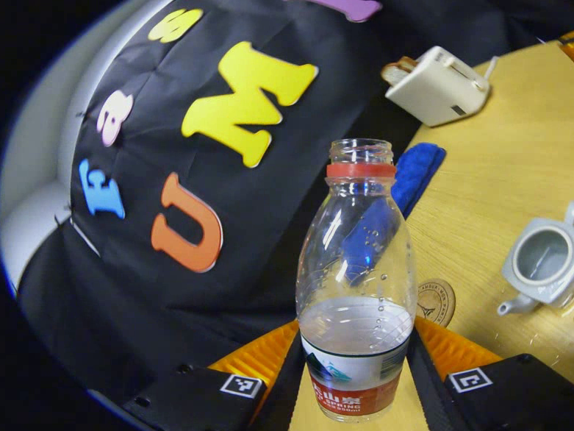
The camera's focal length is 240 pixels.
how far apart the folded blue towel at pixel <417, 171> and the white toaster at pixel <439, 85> 19.9 centimeters.
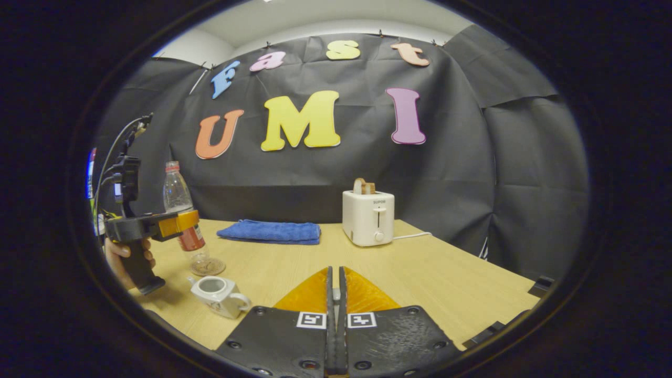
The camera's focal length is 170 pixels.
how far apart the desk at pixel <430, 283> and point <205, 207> 101.7 centimeters.
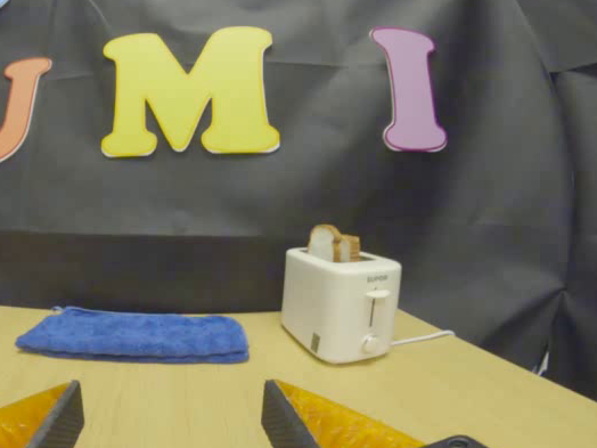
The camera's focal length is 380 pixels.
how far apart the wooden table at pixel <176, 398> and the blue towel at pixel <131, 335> 17.0 centimeters.
